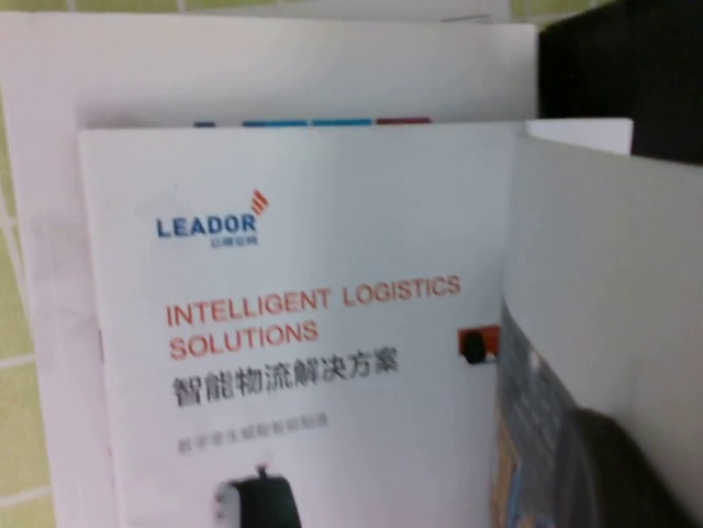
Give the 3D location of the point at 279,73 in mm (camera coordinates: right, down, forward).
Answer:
(-24, -76, 253)

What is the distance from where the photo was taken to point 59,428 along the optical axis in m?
0.230

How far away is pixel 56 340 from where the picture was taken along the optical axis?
0.228 metres

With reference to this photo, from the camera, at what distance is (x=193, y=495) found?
237 millimetres

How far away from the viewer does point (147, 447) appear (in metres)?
0.229

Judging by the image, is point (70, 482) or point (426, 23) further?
point (426, 23)

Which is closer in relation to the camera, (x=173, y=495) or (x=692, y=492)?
(x=692, y=492)

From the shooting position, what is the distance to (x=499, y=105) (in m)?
0.287

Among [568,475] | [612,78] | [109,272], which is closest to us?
[568,475]

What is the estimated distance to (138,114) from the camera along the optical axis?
0.234m

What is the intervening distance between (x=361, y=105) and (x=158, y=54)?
0.079 meters

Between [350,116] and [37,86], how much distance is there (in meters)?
0.113

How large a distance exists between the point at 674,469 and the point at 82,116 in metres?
0.206

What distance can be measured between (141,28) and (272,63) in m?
0.048

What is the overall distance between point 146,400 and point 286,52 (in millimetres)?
138

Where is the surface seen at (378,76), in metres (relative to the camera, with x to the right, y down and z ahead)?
(0.014, -0.079, 0.268)

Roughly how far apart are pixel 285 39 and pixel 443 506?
7.79 inches

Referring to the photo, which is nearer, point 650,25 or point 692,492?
point 692,492

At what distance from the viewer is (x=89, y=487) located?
9.22 inches

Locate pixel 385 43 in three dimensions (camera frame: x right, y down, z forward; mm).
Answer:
(17, -93, 270)

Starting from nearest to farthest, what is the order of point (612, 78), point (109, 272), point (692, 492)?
point (692, 492), point (109, 272), point (612, 78)

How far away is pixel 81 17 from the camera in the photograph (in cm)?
22.6

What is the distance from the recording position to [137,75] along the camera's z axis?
0.233 metres
